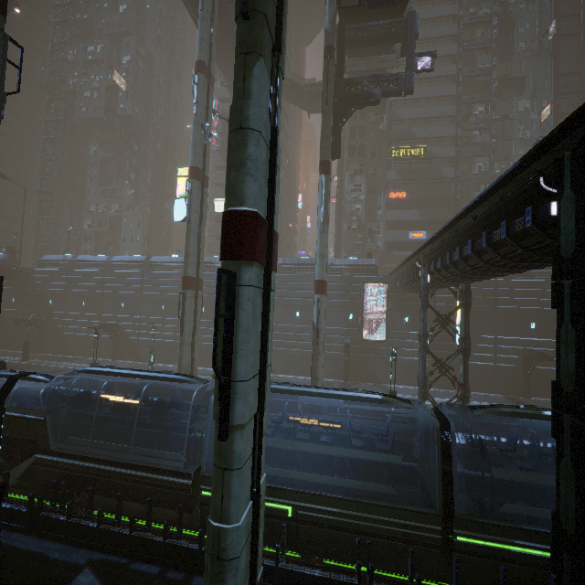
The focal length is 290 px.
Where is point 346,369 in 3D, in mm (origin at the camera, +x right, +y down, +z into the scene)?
(6031, 8566, 32438)

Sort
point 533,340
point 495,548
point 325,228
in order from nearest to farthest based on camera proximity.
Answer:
point 495,548
point 325,228
point 533,340

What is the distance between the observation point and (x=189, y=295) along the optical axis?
77.0 feet

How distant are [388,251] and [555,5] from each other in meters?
46.8

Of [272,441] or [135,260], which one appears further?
[135,260]

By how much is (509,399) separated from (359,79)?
3186 centimetres

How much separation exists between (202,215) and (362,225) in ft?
89.5

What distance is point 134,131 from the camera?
187ft

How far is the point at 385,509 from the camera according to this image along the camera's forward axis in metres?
9.25

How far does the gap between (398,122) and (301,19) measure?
3351 centimetres

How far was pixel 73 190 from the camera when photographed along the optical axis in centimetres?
5916

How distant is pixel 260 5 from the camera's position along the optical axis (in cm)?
650

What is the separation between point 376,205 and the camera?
4588cm

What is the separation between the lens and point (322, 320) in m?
21.5

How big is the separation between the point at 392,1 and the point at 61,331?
50504mm

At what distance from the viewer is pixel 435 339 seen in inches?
1242

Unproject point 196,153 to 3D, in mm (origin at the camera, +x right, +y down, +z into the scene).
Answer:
(-7892, -11408, 23938)

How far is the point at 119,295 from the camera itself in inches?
1545

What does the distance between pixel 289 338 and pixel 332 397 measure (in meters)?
23.9

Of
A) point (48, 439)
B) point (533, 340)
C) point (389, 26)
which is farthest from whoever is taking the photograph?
point (533, 340)

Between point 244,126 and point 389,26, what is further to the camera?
point 389,26

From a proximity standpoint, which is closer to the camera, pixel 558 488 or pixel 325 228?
pixel 558 488

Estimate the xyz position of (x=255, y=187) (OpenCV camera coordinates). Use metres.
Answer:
(-0.80, -2.28, 6.36)
